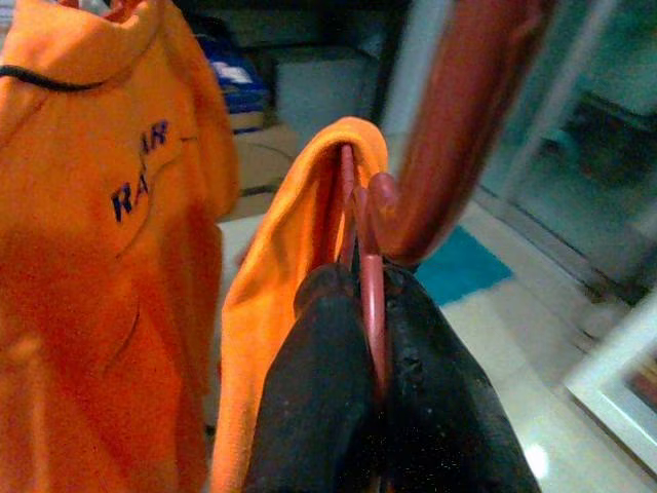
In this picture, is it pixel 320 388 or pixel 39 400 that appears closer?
pixel 320 388

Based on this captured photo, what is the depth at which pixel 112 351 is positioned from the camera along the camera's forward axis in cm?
27.9

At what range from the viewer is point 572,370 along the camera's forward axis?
37.53 inches

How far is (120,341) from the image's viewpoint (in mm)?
287

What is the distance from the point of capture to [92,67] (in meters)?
0.250

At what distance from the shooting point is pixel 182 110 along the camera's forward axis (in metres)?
0.398

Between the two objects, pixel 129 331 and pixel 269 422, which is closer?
pixel 269 422

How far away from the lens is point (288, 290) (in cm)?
14.4

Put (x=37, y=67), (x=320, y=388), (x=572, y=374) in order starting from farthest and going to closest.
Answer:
1. (x=572, y=374)
2. (x=37, y=67)
3. (x=320, y=388)

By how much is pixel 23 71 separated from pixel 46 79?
11 millimetres

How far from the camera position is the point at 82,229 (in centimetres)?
25.4

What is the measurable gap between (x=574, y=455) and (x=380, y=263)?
1.031 meters

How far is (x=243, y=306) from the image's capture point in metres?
0.140

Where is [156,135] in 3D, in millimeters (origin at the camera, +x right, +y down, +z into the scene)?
(-145, -94, 359)

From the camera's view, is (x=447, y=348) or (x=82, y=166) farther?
(x=82, y=166)

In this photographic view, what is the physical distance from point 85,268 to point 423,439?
0.260m

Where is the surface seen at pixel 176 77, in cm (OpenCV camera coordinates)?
(-13.7, -15.3, 38.2)

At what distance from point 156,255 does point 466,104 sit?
12.98 inches

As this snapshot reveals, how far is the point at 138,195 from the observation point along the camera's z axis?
31.5 cm

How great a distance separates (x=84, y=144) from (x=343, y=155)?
0.676ft

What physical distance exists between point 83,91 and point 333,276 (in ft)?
0.814

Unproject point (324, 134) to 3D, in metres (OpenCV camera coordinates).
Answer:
(0.000, -0.036, 0.134)

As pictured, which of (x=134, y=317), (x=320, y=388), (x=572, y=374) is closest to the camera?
(x=320, y=388)
